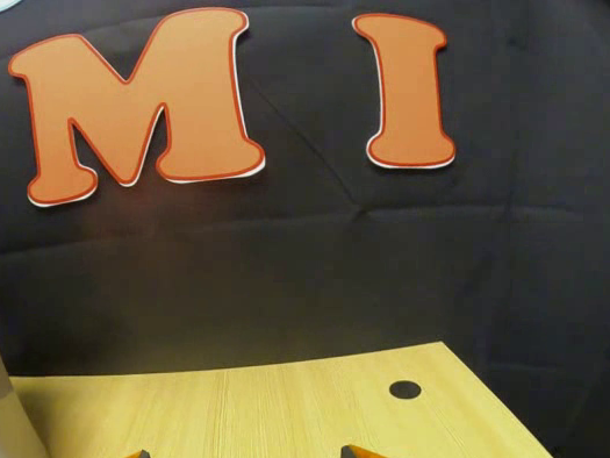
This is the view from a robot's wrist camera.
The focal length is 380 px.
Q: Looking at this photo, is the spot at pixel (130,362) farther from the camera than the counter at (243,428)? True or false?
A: true
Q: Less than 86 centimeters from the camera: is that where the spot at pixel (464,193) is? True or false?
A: true
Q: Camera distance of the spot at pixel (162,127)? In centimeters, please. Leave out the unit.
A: 43.2
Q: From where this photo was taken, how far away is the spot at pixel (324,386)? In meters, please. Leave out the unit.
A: 0.543
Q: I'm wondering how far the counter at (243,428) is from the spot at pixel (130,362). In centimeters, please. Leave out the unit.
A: 23.5
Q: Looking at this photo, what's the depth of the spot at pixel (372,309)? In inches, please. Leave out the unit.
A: 22.9
